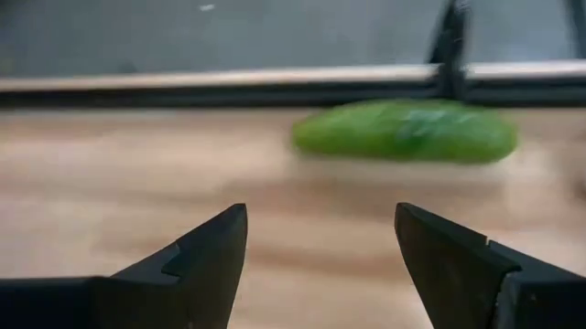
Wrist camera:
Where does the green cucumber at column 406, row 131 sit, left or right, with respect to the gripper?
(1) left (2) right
(2) right

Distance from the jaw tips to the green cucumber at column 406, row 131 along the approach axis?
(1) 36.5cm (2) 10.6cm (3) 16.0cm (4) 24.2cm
(2) 10.6cm

